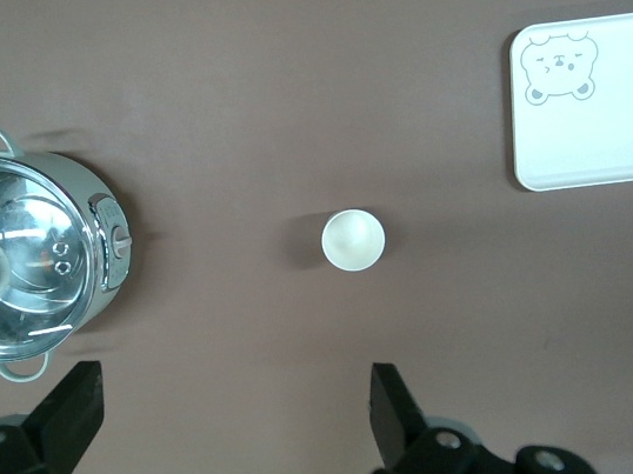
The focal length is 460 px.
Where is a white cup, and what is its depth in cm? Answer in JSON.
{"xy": [353, 239], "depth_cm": 61.4}
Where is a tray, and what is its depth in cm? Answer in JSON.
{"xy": [573, 72], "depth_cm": 60.9}
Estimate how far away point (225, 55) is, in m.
0.617
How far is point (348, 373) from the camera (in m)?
0.675
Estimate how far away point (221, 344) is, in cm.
67.2
